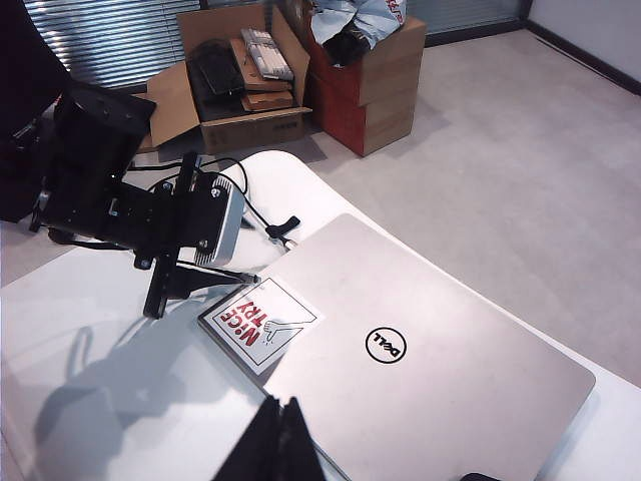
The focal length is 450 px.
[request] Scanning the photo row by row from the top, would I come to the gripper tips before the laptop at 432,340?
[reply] No.
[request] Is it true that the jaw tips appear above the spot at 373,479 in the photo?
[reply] Yes.
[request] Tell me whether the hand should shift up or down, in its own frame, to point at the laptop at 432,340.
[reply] You'd move down.
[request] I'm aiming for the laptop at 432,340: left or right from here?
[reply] For the laptop at 432,340, it's right.
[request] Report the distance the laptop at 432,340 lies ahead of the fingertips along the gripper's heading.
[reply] Around 0.272 meters forward.
